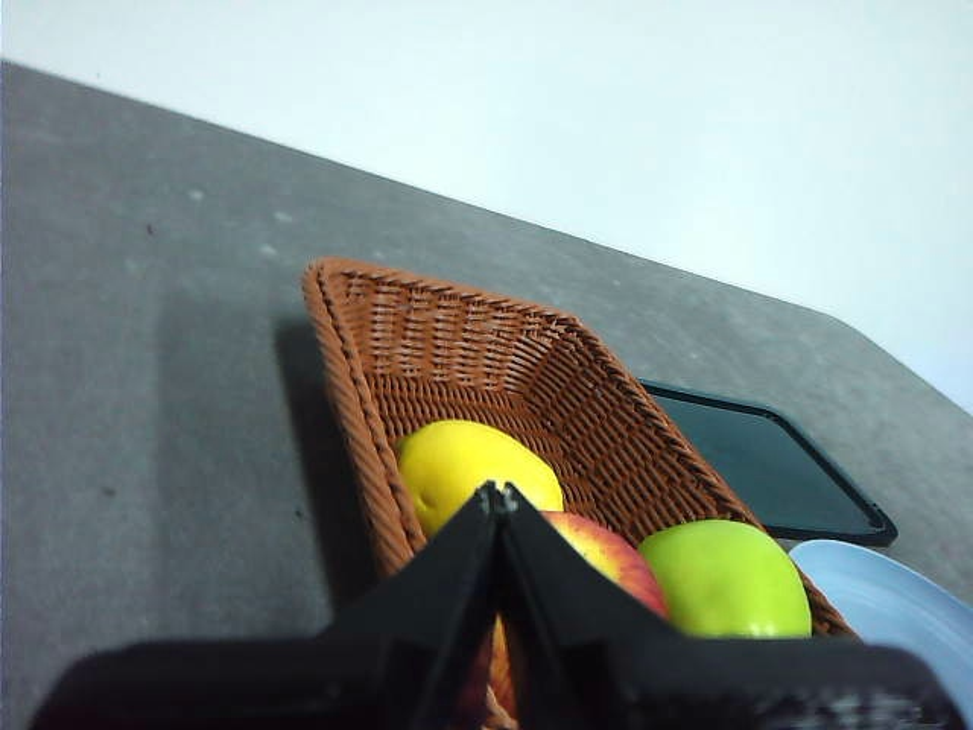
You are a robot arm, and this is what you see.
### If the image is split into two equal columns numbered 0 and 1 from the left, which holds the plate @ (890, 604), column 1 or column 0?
column 1

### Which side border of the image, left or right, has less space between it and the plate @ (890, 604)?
right

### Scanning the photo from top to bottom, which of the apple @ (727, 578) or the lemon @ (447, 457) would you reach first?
the lemon

